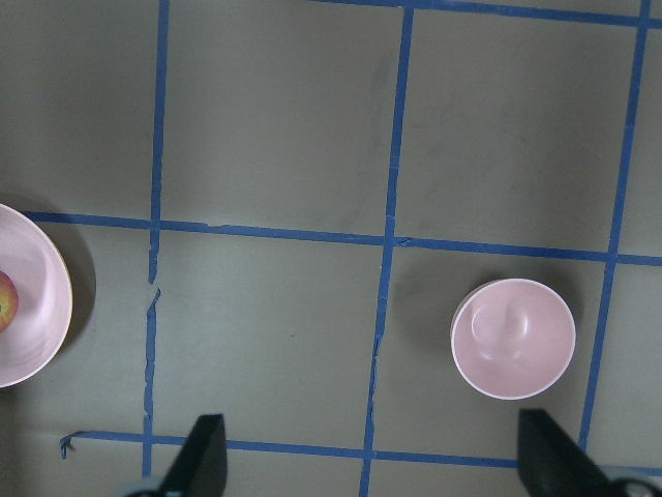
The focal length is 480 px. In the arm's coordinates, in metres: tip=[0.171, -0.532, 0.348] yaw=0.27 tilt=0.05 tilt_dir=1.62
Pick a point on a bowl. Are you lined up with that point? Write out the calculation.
Bowl: at (513, 335)
Spot straight below the gripper: (344, 285)
Gap right in the image ≈ 0.180 m
Gap up in the image ≈ -0.058 m
Image right, in the arm's axes = (cos(yaw), sin(yaw)) = (cos(0.27), sin(0.27)) = (0.964, 0.267)
Image up, in the arm's axes = (-sin(yaw), cos(yaw)) = (-0.267, 0.964)
Move = gap right · image right + gap up · image up = 0.180 · (0.964, 0.267) + (-0.058) · (-0.267, 0.964) = (0.189, -0.008) m
Goal = tip + move = (0.171, -0.532) + (0.189, -0.008) = (0.360, -0.540) m
Length of the move = √(0.189² + (-0.008)²) = 0.189 m
Lined up (within 0.02 m)? 0.189 ≥ 0.02, so no
